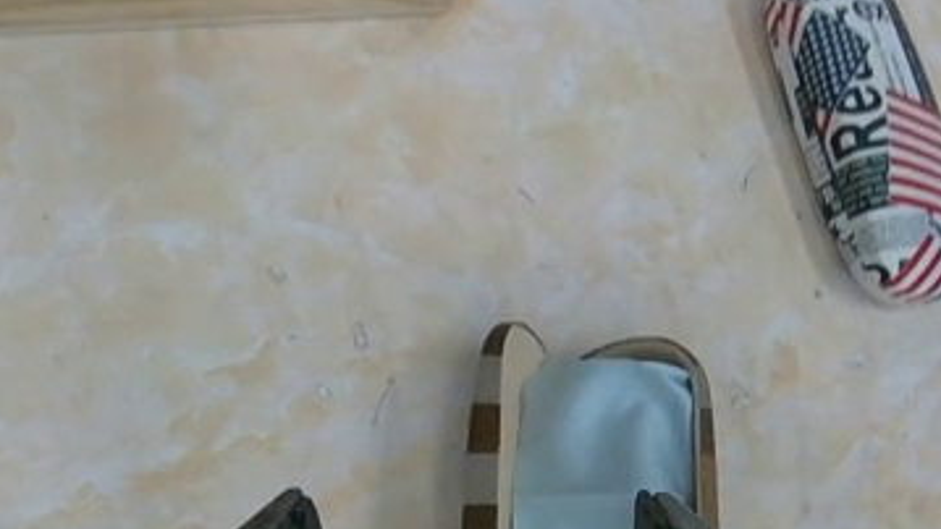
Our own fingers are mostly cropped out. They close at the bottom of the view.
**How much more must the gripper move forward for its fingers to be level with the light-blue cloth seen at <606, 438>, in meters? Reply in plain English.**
Along the gripper's pointing direction, the light-blue cloth seen at <606, 438> lies ahead of the fingertips by 0.136 m.

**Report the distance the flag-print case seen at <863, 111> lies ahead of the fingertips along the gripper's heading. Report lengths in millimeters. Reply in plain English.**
Measured along the approach axis, the fingertips are short of the flag-print case seen at <863, 111> by 273 mm.

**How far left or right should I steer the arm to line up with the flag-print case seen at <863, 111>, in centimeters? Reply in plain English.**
Centering the tool tip on the flag-print case seen at <863, 111> calls for a sideways translation of 15.5 cm right.

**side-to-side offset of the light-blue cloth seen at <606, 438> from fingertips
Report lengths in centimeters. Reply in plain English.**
The side-to-side move that centers the gripper on the light-blue cloth seen at <606, 438> is 4.5 cm right.

